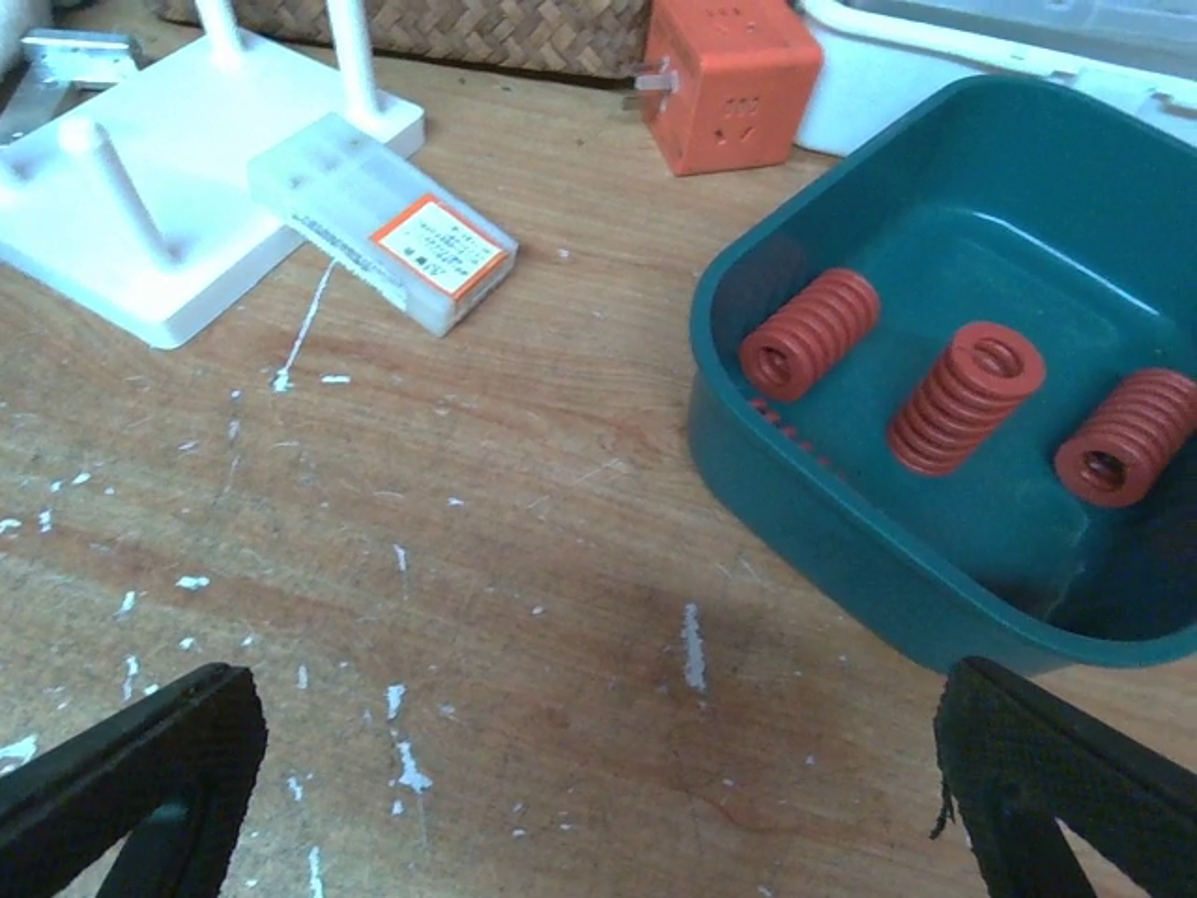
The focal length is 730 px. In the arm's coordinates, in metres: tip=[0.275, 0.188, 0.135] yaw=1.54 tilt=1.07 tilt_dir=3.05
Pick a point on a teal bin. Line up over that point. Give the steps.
Teal bin: pixel (1016, 204)
Going straight down, the gripper lands at: (553, 820)
Error right in the image ≈ 0.202 m
Error up in the image ≈ 0.254 m
Image right, in the arm's axes = (cos(yaw), sin(yaw)) = (cos(1.54), sin(1.54)) = (0.031, 1.000)
Image up, in the arm's axes = (-sin(yaw), cos(yaw)) = (-1.000, 0.031)
Move = error right × image right + error up × image up = 0.202 × (0.031, 1.000) + 0.254 × (-1.000, 0.031) = (-0.248, 0.210) m
Target = tip + move = (0.275, 0.188) + (-0.248, 0.210) = (0.027, 0.398) m
Length of the move = √((-0.248)² + 0.210²) = 0.325 m
Lined up before moving (within 0.02 m)? 0.325 ≥ 0.02, so no
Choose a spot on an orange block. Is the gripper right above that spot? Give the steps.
Orange block: pixel (741, 60)
Going straight down, the gripper lands at: (553, 820)
Error right in the image ≈ 0.064 m
Error up in the image ≈ 0.279 m
Image right, in the arm's axes = (cos(yaw), sin(yaw)) = (cos(1.54), sin(1.54)) = (0.031, 1.000)
Image up, in the arm's axes = (-sin(yaw), cos(yaw)) = (-1.000, 0.031)
Move = error right × image right + error up × image up = 0.064 × (0.031, 1.000) + 0.279 × (-1.000, 0.031) = (-0.277, 0.073) m
Target = tip + move = (0.275, 0.188) + (-0.277, 0.073) = (-0.002, 0.261) m
Length of the move = √((-0.277)² + 0.073²) = 0.286 m
Lined up (within 0.02 m)? 0.286 ≥ 0.02, so no
